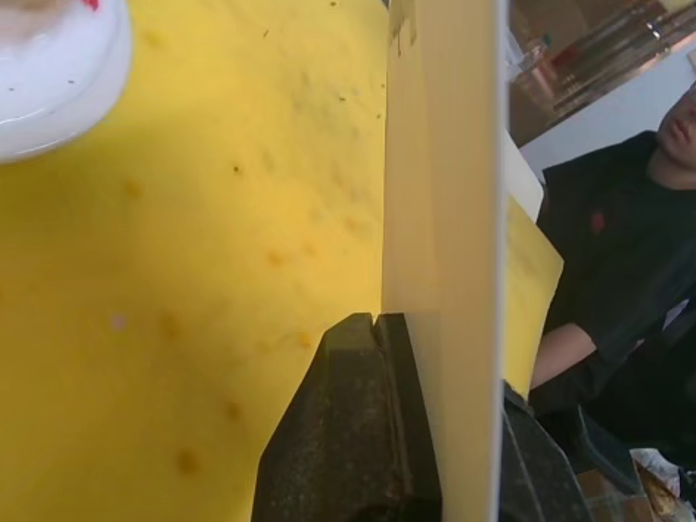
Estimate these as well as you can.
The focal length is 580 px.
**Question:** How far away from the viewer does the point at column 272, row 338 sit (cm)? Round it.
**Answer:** 16 centimeters.

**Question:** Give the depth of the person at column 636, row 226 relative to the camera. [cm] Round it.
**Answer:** 91 centimeters.

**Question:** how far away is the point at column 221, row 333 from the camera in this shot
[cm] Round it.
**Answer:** 15 centimeters.

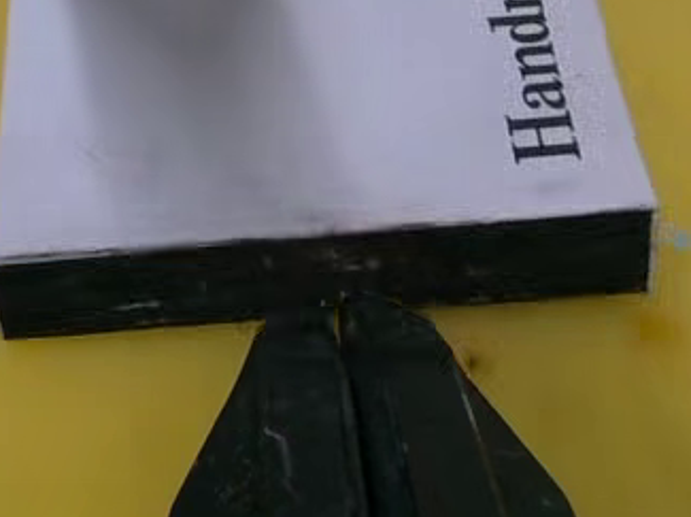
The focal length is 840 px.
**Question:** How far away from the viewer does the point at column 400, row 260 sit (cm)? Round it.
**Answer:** 11 centimeters.

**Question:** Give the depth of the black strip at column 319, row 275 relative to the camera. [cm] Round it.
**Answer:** 11 centimeters.

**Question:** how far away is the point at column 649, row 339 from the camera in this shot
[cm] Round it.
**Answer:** 11 centimeters.

